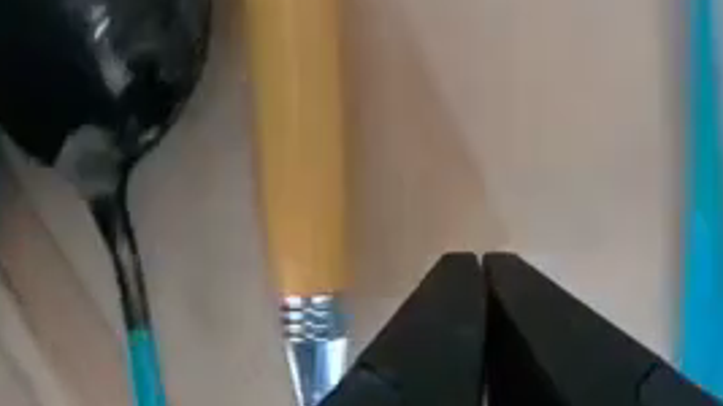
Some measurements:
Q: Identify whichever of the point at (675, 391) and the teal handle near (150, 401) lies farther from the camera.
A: The teal handle near (150, 401).
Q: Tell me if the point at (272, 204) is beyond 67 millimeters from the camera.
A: Yes.
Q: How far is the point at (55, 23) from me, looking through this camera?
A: Around 142 millimeters.
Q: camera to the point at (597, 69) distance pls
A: Around 152 millimeters.
